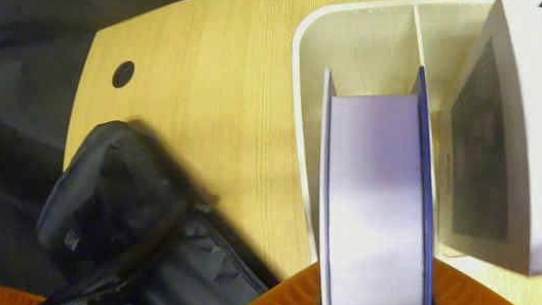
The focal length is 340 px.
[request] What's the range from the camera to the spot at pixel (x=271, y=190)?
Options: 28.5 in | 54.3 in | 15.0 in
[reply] 15.0 in
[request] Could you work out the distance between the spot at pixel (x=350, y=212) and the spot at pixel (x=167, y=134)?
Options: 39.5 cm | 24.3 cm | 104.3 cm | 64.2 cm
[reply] 39.5 cm
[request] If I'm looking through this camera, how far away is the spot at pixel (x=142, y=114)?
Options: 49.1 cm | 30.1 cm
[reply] 49.1 cm
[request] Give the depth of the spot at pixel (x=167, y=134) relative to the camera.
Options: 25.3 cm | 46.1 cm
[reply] 46.1 cm
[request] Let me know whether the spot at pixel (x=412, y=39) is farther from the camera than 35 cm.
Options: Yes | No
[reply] No
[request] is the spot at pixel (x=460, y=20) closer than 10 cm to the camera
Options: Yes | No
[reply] No
